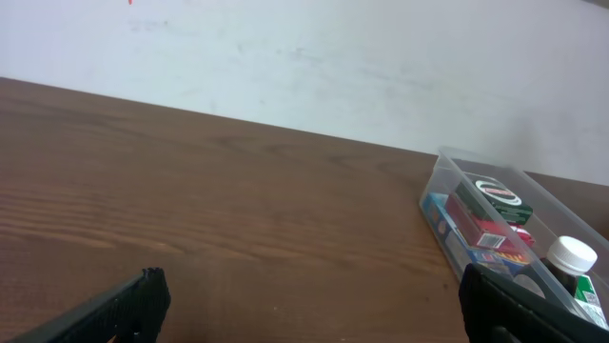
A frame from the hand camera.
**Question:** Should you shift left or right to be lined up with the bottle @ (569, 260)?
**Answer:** Right!

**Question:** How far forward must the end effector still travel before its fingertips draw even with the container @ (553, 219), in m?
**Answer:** 0.249 m or so.

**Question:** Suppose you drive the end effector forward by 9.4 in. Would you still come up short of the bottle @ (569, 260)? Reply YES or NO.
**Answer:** NO

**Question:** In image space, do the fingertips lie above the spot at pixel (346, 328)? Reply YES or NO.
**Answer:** YES.

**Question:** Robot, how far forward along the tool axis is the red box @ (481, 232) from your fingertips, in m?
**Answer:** 0.227 m or so.

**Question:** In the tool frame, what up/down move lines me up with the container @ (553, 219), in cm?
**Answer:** Move 15.0 cm down.

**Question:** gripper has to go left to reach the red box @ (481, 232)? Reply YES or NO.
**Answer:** NO

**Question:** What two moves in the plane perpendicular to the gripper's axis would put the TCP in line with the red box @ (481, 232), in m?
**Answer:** Shift 0.208 m right and 0.153 m down.

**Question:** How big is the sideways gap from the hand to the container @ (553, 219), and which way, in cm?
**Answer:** For the container @ (553, 219): 31.0 cm right.

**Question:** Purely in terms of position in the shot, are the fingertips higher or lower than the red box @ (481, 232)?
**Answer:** In the shot, the fingertips appear lower than the red box @ (481, 232).

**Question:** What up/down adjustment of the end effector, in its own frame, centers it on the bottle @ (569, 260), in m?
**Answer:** It's 0.115 m down in the gripper's frame.

